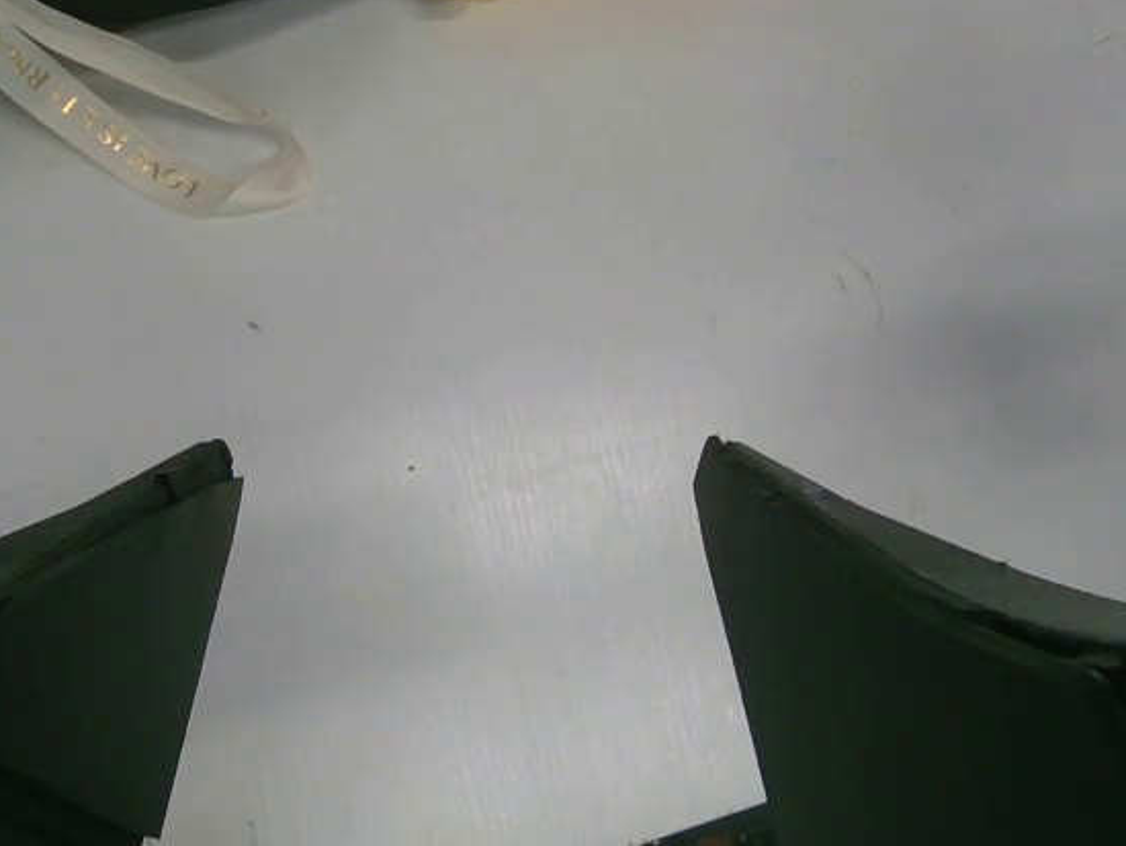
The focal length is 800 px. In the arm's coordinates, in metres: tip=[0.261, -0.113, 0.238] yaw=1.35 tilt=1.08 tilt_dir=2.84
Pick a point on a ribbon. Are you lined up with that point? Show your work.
Ribbon: pixel (9, 35)
Spot straight below the gripper: (402, 511)
Gap right in the image ≈ -0.180 m
Gap up in the image ≈ 0.203 m
Image right, in the arm's axes = (cos(yaw), sin(yaw)) = (cos(1.35), sin(1.35)) = (0.219, 0.976)
Image up, in the arm's axes = (-sin(yaw), cos(yaw)) = (-0.976, 0.219)
Move = gap right × image right + gap up × image up = -0.180 × (0.219, 0.976) + 0.203 × (-0.976, 0.219) = (-0.238, -0.131) m
New position = tip + move = (0.261, -0.113) + (-0.238, -0.131) = (0.023, -0.244) m
Distance to move = √((-0.238)² + (-0.131)²) = 0.272 m
Lined up (within 0.02 m)? 0.272 ≥ 0.02, so no
